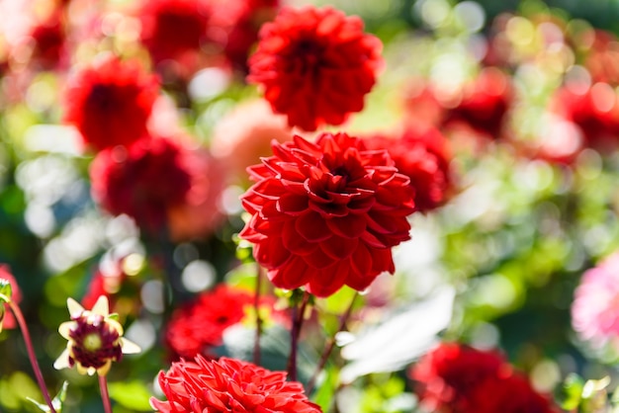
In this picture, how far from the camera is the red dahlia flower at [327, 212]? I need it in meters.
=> about 0.746 m
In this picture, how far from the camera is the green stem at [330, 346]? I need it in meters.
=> about 0.853 m
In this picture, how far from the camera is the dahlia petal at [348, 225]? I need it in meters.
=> about 0.751 m
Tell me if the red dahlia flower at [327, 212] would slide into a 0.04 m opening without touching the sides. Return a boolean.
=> false
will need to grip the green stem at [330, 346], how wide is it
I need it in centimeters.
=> about 0.4 cm
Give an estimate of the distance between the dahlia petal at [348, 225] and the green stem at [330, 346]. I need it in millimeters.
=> about 128 mm
